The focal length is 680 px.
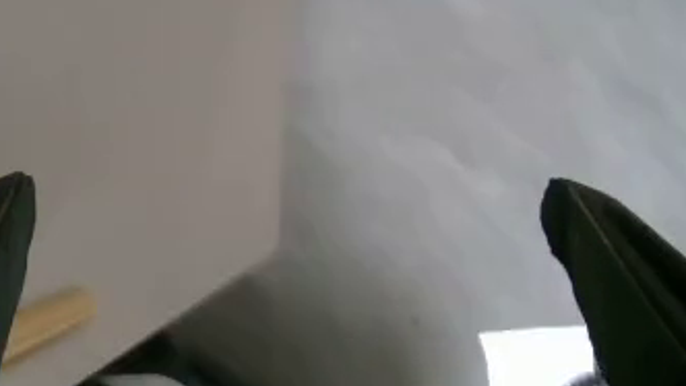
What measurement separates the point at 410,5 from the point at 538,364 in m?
0.374

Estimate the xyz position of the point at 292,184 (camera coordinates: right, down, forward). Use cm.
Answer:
(-5.5, -0.8, 70.9)

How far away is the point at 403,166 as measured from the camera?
0.695m

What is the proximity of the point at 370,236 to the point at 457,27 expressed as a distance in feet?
0.730

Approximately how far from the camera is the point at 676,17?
2.192 ft

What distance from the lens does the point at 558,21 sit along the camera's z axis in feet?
2.230

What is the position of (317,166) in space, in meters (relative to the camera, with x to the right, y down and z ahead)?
(-0.029, -0.028, 0.705)

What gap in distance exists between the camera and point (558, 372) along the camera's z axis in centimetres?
67.9

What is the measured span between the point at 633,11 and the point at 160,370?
0.533m

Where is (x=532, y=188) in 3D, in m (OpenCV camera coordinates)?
(0.178, -0.003, 0.684)

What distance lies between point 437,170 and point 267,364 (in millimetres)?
268

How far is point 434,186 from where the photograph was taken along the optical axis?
692mm

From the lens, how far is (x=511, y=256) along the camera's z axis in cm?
68.4

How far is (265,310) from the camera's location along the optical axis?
711 millimetres

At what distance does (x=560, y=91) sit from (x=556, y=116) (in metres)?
0.024

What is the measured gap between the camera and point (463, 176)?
2.261ft

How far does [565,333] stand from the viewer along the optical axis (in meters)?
0.677
